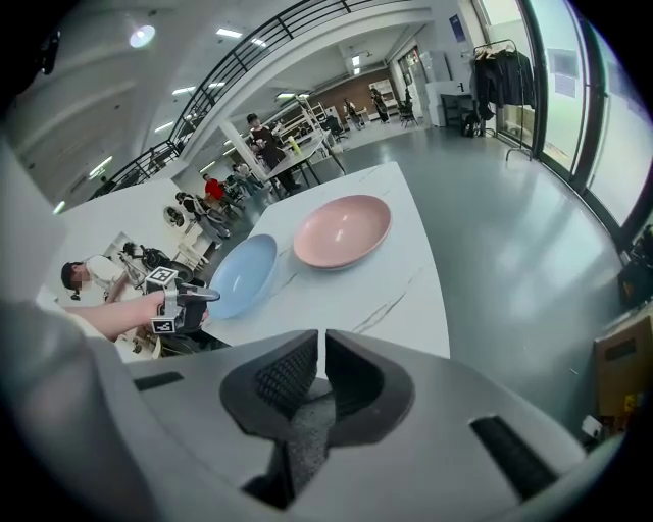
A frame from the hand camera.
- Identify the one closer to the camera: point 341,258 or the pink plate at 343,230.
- Point 341,258.
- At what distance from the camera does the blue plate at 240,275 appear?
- 19.5 inches.
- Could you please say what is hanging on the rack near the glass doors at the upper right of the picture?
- Dark clothes are hanging on the rack.
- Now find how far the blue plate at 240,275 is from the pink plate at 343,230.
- 14.9 inches.
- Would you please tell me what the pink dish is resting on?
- A white marbled table
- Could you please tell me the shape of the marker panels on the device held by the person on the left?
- Square
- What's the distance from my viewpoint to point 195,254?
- 113.0 inches.
